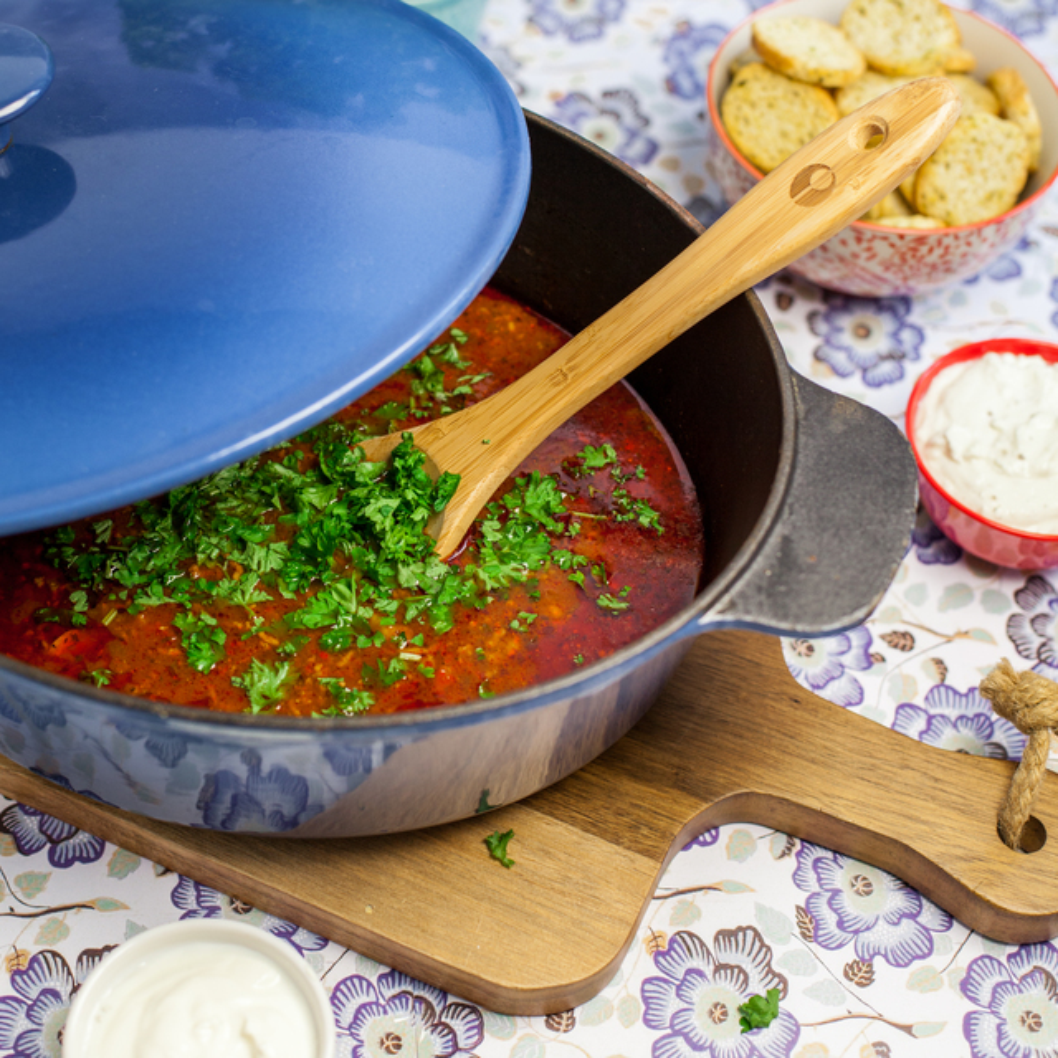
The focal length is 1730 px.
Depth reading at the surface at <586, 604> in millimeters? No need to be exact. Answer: ~578 mm.
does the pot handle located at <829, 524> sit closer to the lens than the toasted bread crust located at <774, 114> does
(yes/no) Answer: Yes.
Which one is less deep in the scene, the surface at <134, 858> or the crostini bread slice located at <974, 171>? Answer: The surface at <134, 858>.
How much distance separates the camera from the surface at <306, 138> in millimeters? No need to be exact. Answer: ~483 mm.
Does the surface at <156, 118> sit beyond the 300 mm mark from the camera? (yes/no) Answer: Yes.
